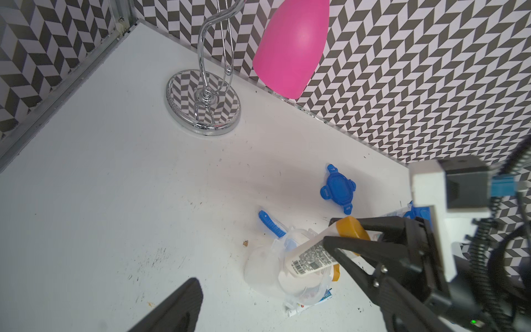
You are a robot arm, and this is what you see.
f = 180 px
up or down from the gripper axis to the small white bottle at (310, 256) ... Down
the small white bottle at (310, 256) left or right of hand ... Right
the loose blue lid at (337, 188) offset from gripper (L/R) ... 0.15 meters to the right
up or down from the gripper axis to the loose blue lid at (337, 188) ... Down
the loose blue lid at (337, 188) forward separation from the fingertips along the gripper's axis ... 0.36 meters
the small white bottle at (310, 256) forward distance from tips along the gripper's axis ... 0.10 meters
